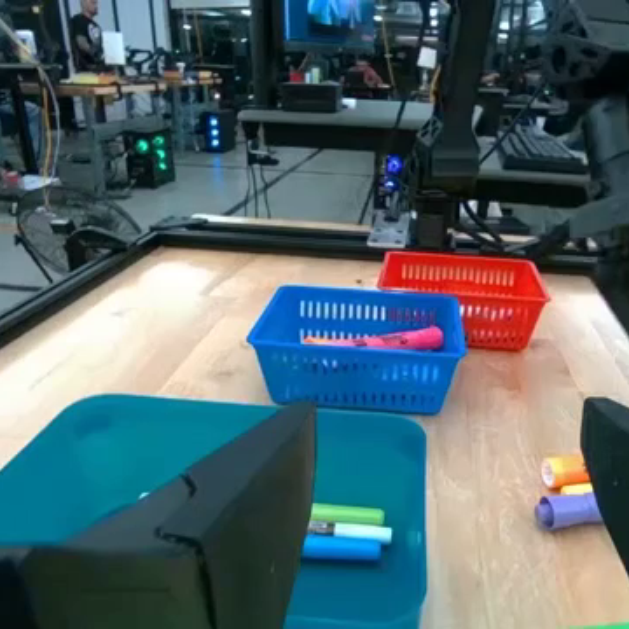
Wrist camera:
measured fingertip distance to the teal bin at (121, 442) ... 25.3 centimetres
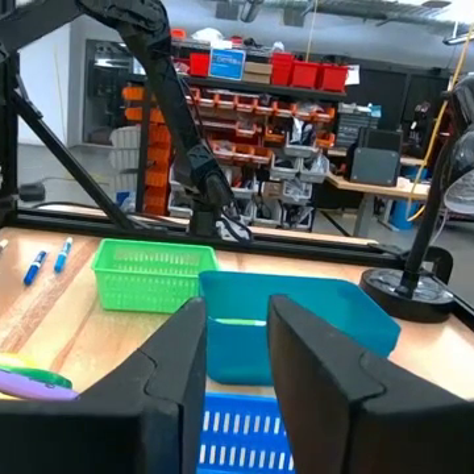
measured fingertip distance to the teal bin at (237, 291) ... 39.0 centimetres
